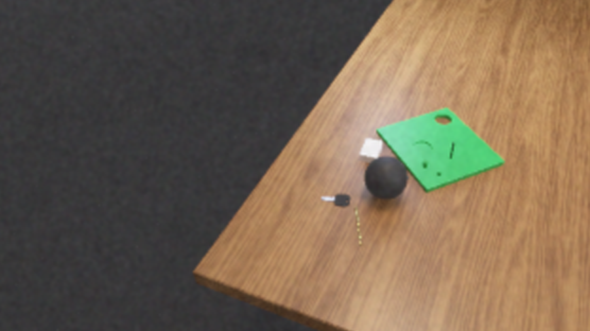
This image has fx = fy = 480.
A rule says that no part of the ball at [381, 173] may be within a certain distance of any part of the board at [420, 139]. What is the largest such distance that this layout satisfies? Approx. 1.2 in.
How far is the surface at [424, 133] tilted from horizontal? Approx. 1 degree.
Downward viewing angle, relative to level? Approx. 43 degrees.
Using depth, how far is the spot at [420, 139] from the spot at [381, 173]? Approx. 6.6 in.
